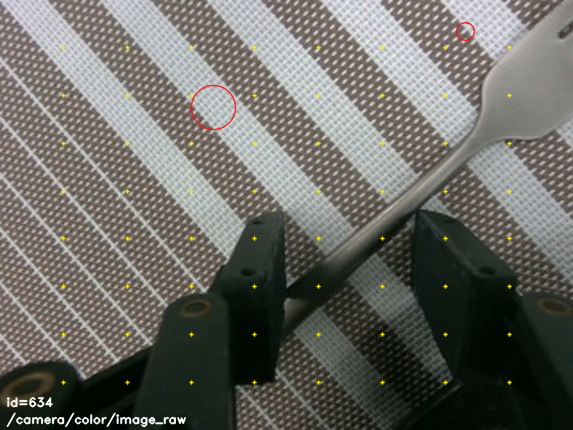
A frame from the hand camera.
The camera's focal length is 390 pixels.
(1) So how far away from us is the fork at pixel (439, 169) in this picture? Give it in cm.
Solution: 10.4
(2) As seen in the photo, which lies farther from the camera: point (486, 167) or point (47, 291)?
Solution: point (47, 291)
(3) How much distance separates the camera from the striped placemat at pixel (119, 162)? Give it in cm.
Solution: 12.6
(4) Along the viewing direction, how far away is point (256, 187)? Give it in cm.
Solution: 11.8
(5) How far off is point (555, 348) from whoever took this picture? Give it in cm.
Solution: 5.2
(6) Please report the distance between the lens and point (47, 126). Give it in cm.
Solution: 13.0
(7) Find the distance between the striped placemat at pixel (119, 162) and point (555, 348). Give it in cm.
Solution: 12.2
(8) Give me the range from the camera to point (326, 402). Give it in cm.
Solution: 11.8
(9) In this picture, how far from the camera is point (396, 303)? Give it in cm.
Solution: 11.1
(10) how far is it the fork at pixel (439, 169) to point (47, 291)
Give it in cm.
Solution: 13.1
